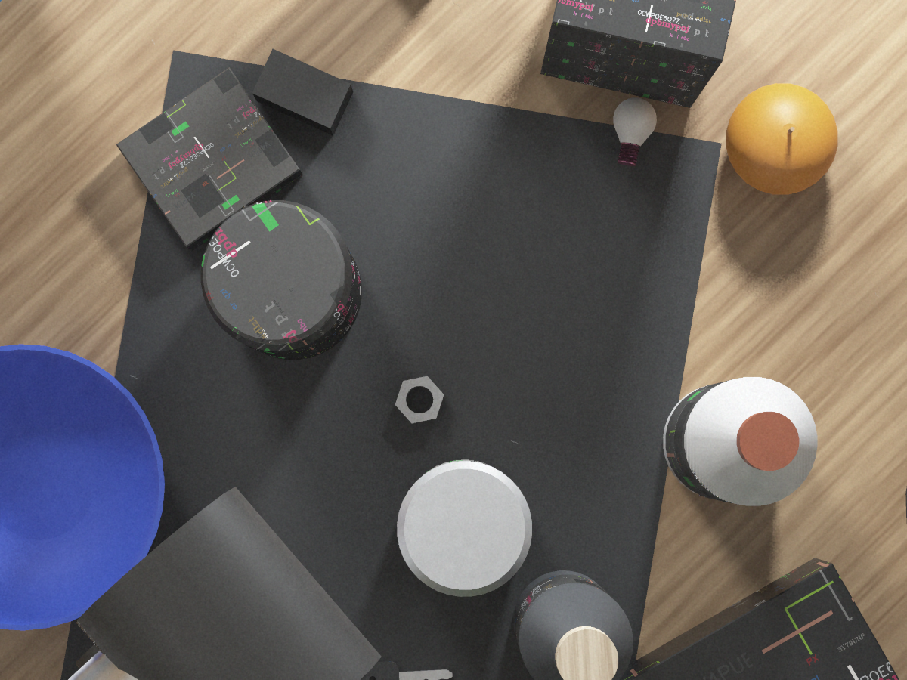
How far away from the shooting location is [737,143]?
1235 millimetres

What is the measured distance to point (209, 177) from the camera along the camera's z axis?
1252 mm

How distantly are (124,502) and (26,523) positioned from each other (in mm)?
61

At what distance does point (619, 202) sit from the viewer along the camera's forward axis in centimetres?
127.8

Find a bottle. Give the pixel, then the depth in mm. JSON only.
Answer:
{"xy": [741, 441], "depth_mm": 1072}

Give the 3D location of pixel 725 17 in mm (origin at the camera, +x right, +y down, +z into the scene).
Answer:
(144, -171, 1126)

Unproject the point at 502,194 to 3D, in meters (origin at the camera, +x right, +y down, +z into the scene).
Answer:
(0.029, -0.087, 1.279)

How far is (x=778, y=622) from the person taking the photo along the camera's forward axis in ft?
3.95

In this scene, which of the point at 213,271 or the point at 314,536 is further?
the point at 314,536

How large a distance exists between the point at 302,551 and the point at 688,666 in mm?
240

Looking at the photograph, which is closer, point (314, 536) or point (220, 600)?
point (220, 600)

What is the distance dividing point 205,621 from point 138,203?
0.56 m

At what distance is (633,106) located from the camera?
4.123 feet

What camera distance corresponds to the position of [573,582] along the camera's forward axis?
1159 mm

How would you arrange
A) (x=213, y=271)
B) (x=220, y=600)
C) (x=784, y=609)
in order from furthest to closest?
(x=784, y=609), (x=213, y=271), (x=220, y=600)

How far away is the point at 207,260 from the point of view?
1133 mm

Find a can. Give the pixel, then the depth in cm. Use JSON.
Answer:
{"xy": [464, 528], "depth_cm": 115.9}

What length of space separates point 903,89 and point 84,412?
528 millimetres

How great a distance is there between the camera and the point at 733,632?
1205 mm
